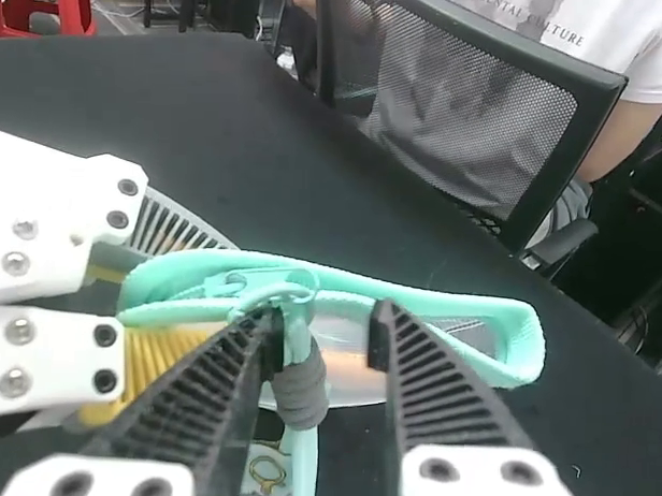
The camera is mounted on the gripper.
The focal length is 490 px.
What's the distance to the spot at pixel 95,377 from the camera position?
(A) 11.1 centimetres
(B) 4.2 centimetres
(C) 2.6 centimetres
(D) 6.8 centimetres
(A) 11.1 centimetres
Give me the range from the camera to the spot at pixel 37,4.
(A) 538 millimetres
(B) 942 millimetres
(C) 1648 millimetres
(C) 1648 millimetres
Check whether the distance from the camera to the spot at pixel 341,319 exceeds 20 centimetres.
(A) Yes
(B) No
(B) No
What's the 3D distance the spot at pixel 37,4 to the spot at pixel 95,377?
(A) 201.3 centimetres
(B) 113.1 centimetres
(A) 201.3 centimetres
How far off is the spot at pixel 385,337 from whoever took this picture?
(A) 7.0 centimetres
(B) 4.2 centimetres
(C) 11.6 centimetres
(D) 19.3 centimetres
(C) 11.6 centimetres
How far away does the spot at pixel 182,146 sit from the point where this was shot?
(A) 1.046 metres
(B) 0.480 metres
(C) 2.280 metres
(B) 0.480 metres
